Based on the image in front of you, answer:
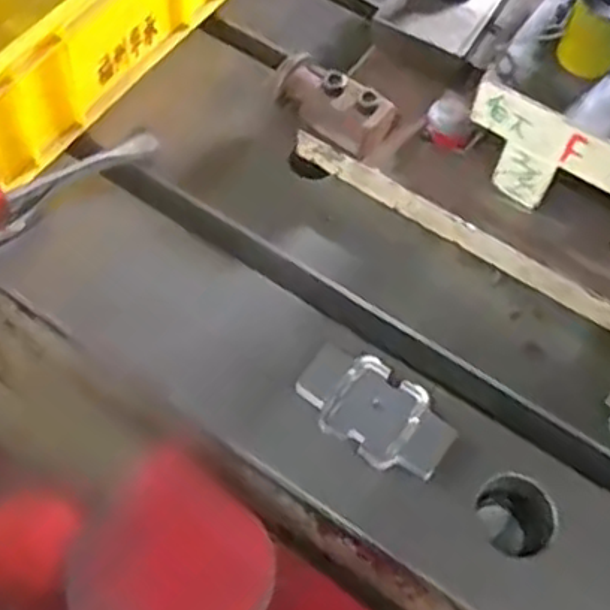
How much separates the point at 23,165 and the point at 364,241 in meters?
0.275

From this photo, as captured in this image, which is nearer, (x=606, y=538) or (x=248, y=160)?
(x=606, y=538)

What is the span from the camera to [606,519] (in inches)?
22.70

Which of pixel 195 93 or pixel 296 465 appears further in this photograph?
pixel 195 93

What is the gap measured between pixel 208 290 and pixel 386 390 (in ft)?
0.490

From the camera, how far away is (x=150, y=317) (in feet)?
2.108

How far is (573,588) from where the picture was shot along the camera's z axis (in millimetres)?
579

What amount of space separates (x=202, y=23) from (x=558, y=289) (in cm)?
39.7

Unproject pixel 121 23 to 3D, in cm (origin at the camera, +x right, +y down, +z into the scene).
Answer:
(-14.8, -22.9, 68.1)

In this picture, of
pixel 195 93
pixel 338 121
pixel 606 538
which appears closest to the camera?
pixel 606 538

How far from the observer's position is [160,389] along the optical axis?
0.623 meters

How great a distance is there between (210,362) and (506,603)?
25.5 centimetres

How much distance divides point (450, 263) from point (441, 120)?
11.3 centimetres

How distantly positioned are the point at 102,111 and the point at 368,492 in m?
0.375

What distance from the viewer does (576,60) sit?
1.916 feet

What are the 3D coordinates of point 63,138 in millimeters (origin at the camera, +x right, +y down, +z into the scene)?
(-196, -136, 694)

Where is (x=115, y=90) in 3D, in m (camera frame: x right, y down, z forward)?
(-0.160, -0.182, 0.718)

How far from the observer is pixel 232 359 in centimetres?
61.9

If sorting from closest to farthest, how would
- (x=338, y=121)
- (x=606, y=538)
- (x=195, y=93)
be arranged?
1. (x=606, y=538)
2. (x=338, y=121)
3. (x=195, y=93)

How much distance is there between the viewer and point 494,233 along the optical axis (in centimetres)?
64.3

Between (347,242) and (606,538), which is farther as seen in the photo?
(347,242)

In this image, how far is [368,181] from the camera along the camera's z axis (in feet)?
2.182

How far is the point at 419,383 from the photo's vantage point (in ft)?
1.950
